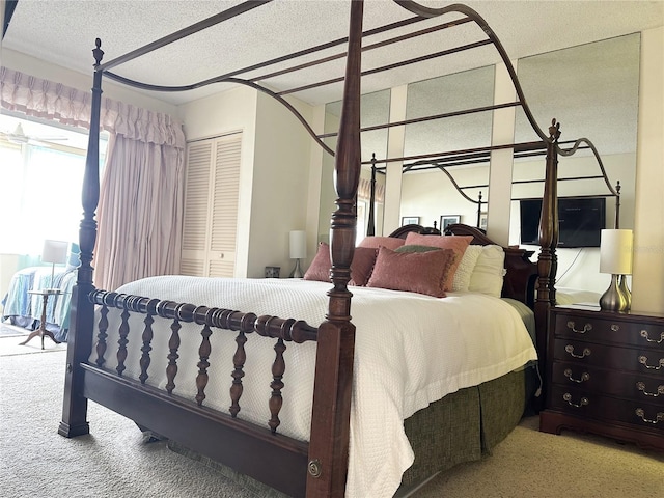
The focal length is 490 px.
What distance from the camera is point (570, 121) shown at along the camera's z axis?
3.31m

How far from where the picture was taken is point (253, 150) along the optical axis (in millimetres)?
4531

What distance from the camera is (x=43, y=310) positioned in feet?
13.9

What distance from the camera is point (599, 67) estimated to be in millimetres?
3260

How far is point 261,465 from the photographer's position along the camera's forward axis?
156 centimetres

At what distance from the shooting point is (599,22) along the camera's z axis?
9.99 ft

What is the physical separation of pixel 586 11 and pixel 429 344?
2.42 m

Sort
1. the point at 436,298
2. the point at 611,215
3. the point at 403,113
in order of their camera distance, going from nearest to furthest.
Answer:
1. the point at 436,298
2. the point at 611,215
3. the point at 403,113

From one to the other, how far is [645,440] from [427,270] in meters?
1.34

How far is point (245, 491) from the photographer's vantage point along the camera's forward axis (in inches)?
71.4

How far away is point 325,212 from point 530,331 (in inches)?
94.5

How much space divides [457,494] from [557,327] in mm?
1246

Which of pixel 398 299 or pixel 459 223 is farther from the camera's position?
pixel 459 223

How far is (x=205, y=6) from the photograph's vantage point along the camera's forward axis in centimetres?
321

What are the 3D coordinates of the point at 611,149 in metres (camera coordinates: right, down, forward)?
(1.82, -0.64, 3.17)

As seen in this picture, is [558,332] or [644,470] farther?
[558,332]

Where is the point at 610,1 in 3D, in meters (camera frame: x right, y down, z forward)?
(1.61, -1.43, 2.81)

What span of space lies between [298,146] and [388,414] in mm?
3831

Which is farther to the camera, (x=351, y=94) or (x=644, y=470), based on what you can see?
(x=644, y=470)

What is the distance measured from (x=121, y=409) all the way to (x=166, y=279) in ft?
1.97

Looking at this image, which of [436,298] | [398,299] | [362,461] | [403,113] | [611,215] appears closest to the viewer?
[362,461]

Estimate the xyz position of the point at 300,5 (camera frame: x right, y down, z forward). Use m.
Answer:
(-0.20, -1.55, 3.10)

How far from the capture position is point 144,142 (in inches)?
193
